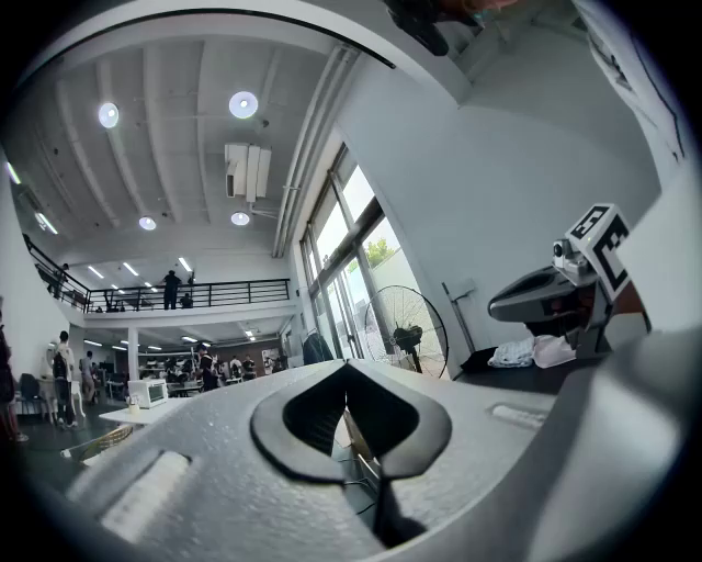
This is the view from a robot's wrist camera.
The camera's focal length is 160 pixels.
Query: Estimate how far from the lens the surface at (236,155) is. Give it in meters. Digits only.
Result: 3.006
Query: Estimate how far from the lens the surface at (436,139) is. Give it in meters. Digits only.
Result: 1.027
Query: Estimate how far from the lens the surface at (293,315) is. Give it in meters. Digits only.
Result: 5.789
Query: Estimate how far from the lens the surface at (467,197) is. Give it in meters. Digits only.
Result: 0.918
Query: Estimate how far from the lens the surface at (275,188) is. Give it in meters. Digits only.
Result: 4.526
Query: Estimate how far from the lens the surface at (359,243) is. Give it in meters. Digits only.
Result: 2.695
